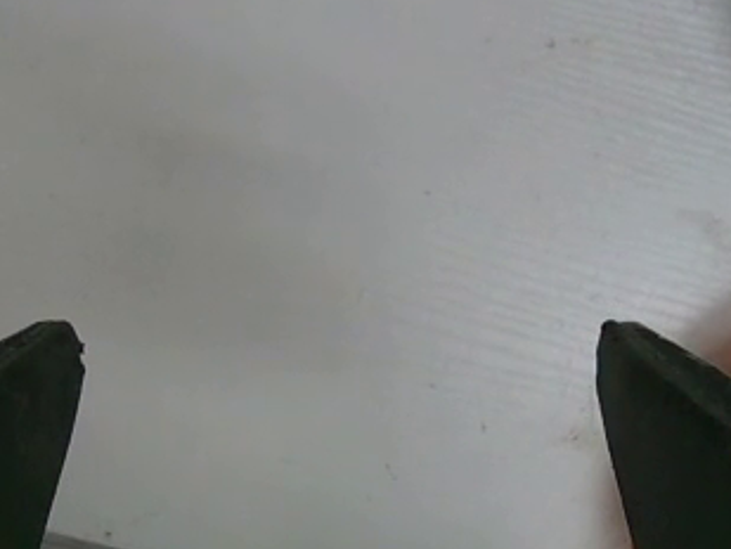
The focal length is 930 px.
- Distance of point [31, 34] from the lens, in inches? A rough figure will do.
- Its depth is about 10 inches.
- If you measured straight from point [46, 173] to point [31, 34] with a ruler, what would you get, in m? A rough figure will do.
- Estimated: 0.04 meters.
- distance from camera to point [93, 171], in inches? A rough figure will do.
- Maybe 11 inches.
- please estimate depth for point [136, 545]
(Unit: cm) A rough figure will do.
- It's about 33 centimeters away.
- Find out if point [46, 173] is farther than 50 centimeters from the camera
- No.
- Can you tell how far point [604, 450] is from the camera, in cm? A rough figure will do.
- 31 centimeters.
